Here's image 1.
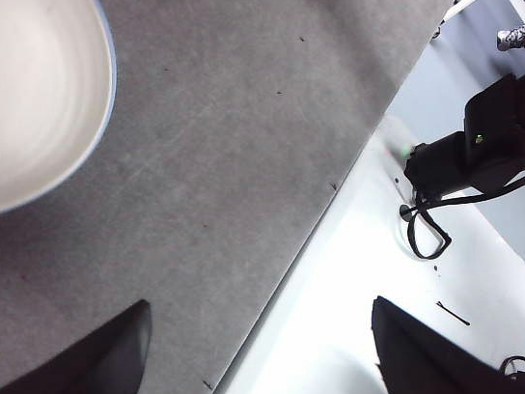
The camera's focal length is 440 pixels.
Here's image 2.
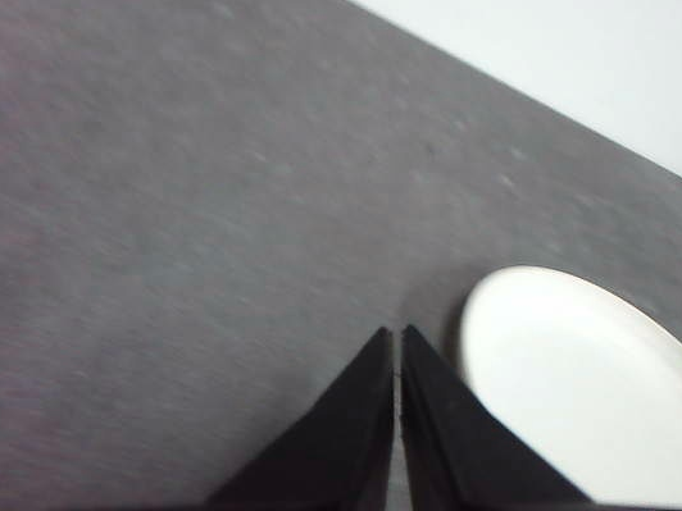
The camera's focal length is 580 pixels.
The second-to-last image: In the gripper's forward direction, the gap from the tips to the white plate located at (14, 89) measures 17.7 cm.
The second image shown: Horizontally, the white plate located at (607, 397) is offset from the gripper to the right.
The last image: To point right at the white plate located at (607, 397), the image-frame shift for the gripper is down.
